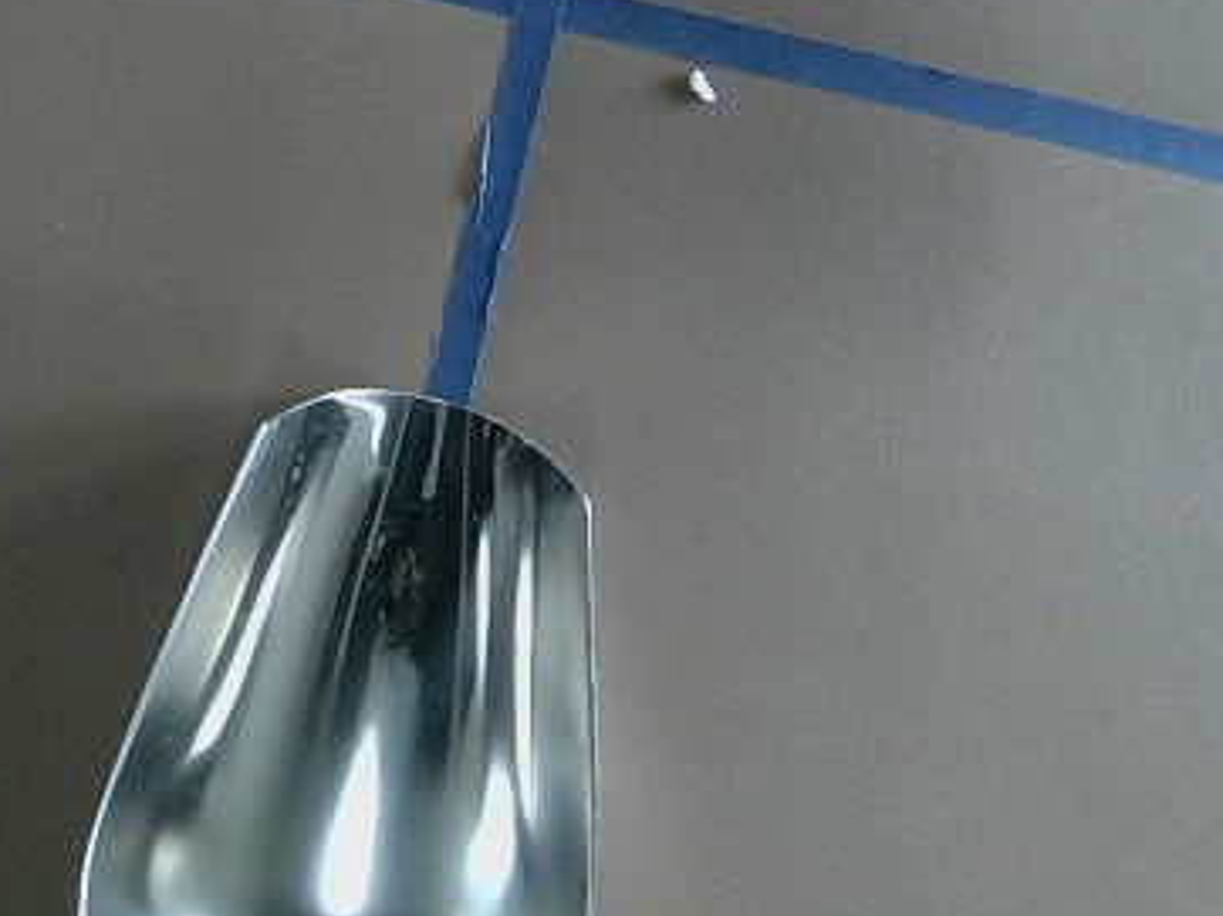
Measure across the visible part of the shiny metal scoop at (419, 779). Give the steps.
Actual span ≈ 9.7 cm
Edges: (113, 779), (592, 779)
Span in pixels = 592 - 113 = 479 px
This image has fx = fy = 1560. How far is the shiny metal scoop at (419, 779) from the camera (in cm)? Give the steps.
Distance = focal length · actual span / span in pixels = 1560 · 9.7 / 479 = 31.6 cm
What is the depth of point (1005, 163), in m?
0.343
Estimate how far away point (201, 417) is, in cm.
33.8
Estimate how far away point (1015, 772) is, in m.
0.341
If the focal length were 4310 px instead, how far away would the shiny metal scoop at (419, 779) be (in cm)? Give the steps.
Distance = focal length · actual span / span in pixels = 4310 · 9.7 / 479 = 87.3 cm
